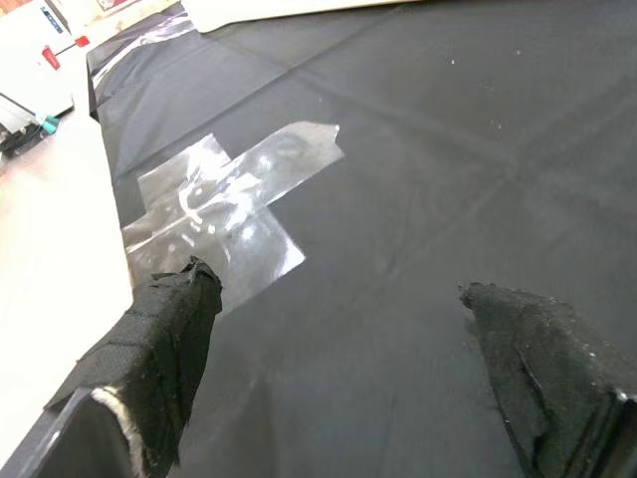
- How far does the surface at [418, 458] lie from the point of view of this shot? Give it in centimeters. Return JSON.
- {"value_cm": 11.2}
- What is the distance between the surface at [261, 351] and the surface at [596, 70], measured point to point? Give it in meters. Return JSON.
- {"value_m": 0.200}
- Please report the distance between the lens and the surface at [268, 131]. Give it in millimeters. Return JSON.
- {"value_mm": 268}
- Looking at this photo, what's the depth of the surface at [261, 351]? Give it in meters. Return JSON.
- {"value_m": 0.152}
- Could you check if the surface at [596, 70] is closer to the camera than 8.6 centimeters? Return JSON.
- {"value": false}
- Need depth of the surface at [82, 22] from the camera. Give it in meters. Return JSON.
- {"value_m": 0.843}
